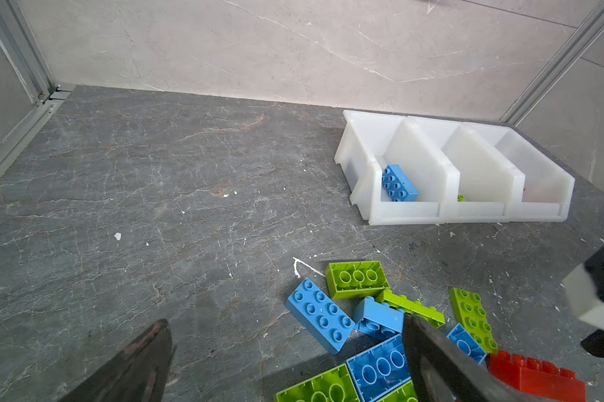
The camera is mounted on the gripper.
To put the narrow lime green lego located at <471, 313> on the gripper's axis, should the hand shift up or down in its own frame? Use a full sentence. To aim directly at the narrow lime green lego located at <471, 313>, the end effector must shift, in its own frame, down.
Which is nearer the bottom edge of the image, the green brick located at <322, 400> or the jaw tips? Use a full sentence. The green brick located at <322, 400> is nearer the bottom of the image than the jaw tips.
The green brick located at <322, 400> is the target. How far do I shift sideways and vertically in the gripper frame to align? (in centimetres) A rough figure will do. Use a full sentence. To center the green brick located at <322, 400> on the tool axis, the gripper moves 3 cm right and 13 cm down.
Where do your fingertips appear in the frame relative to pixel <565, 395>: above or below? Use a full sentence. The fingertips appear above pixel <565, 395> in the frame.
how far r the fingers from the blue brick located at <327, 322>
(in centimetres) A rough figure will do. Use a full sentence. Distance from the claw tips to the blue brick located at <327, 322> is estimated at 15 cm.
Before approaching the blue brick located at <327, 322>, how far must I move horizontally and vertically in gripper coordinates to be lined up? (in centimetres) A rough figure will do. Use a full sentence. The in-plane displacement from the gripper axis to the blue brick located at <327, 322> amounts to 4 cm right and 11 cm down.
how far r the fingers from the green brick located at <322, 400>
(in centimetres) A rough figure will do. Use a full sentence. Distance from the claw tips to the green brick located at <322, 400> is estimated at 14 cm.
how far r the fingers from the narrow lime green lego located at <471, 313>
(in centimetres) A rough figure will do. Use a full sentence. Distance from the claw tips to the narrow lime green lego located at <471, 313> is estimated at 29 cm.
